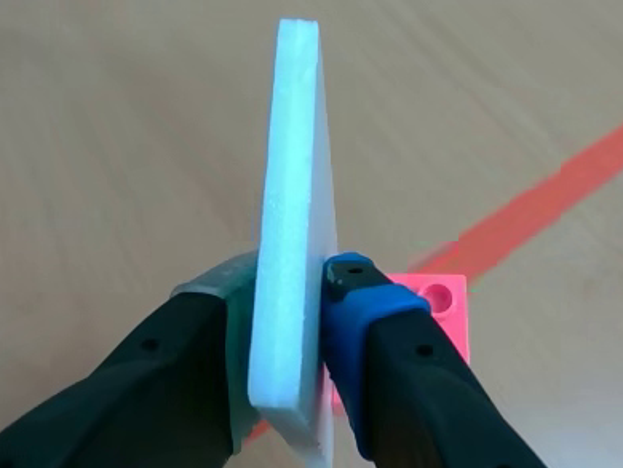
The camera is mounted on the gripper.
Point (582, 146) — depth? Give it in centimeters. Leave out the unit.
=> 32.4
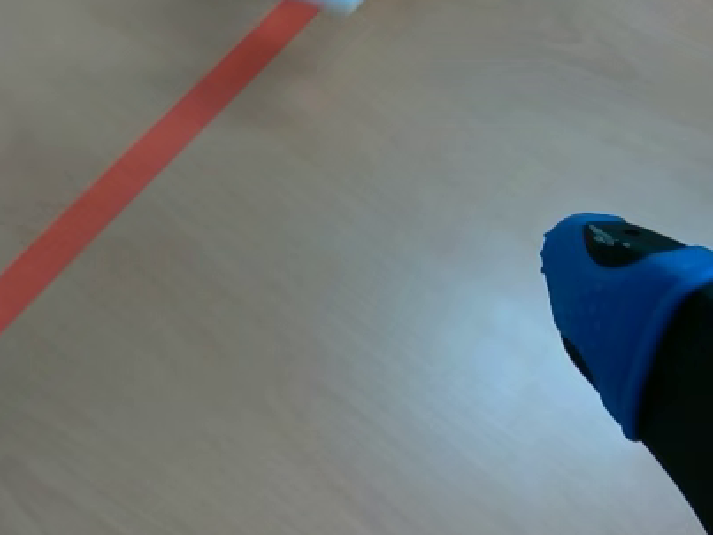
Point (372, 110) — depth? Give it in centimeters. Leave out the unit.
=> 35.1
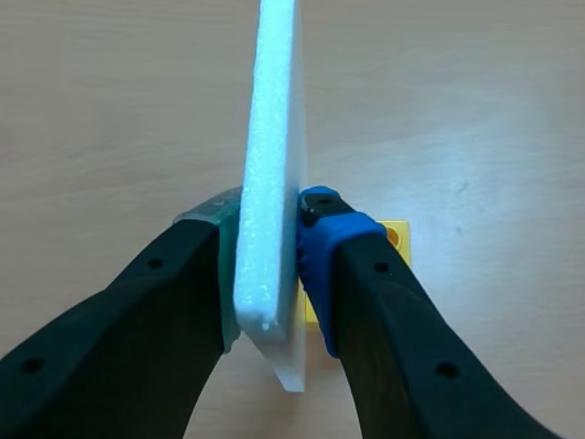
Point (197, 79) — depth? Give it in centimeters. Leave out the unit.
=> 24.1
